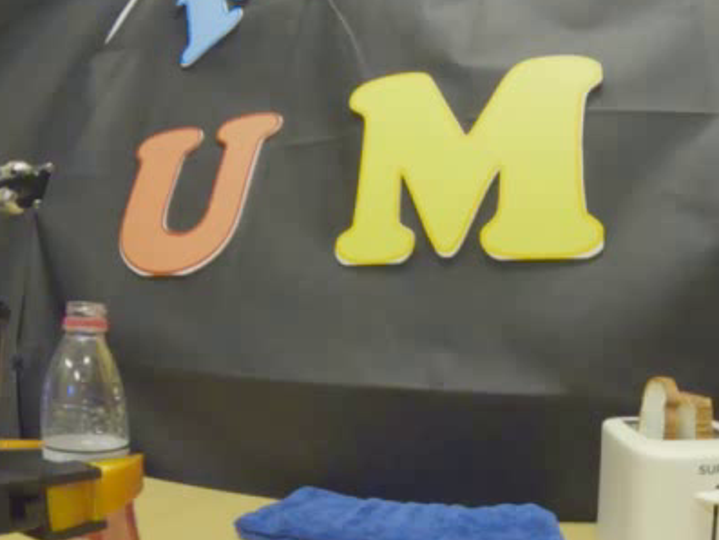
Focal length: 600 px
which is nearer, the spot at [508, 345] or the spot at [667, 482]
The spot at [667, 482], by the look of it.
which is nearer, the spot at [254, 189] or the spot at [182, 111]
The spot at [254, 189], by the look of it.
which is nearer, the spot at [299, 98] or the spot at [306, 501]
The spot at [306, 501], by the look of it.
Depth to the spot at [192, 452], please. [m]
I'd estimate 0.890 meters.
How far apart, point to point, are the spot at [306, 501] and the spot at [192, 452] (m)?
Around 0.264 meters.
The spot at [254, 189] to the spot at [667, 482], how far (m)?
I get 0.785 meters.
